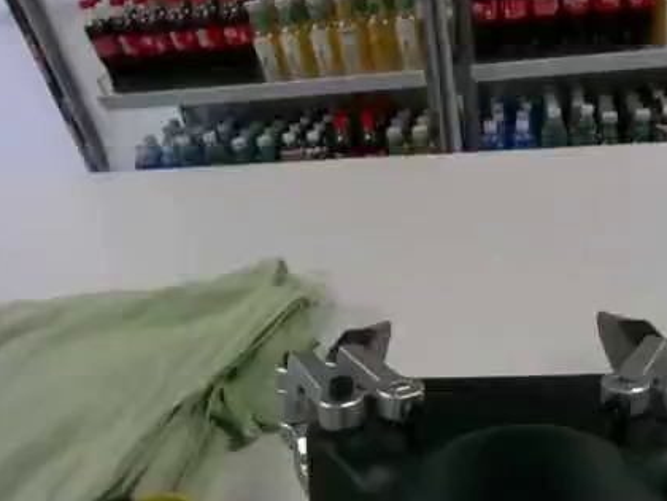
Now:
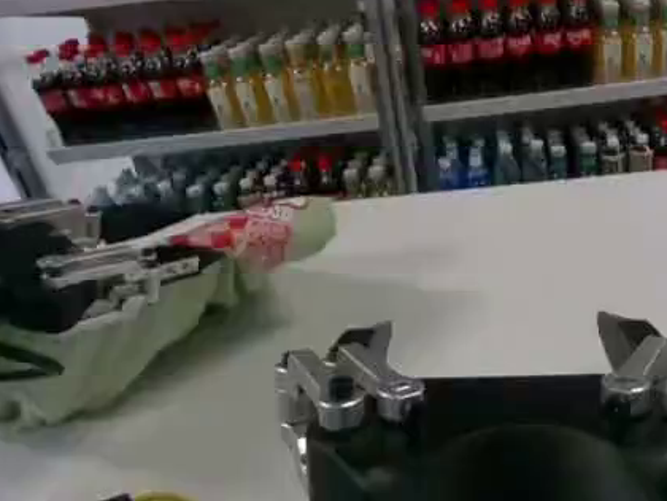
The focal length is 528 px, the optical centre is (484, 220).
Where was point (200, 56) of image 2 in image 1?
[247, 5]
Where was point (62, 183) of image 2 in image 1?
[114, 131]
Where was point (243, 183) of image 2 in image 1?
[286, 137]
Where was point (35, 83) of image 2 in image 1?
[88, 29]
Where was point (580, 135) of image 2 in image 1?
[634, 102]
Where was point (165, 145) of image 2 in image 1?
[211, 96]
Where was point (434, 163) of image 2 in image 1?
[479, 125]
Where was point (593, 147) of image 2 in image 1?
[647, 114]
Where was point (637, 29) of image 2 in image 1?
out of view
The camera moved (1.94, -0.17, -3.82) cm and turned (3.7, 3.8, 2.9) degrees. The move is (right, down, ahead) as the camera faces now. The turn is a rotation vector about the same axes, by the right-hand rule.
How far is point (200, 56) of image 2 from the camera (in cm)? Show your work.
In image 1: (247, 5)
Lens distortion: small
Corrected for the turn = (247, 5) rotated by (-3.7, -3.8, -2.9) degrees = (200, 51)
Parallax in y = 51 - 56 = -5 px, too small to triangulate
Depth by eye ≈ 128.4 cm
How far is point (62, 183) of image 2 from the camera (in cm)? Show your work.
In image 1: (114, 131)
Lens distortion: small
Corrected for the turn = (114, 131) rotated by (-3.7, -3.8, -2.9) degrees = (59, 183)
Parallax in x = 59 - 62 = -3 px, too small to triangulate
Depth by eye ≈ 204.5 cm
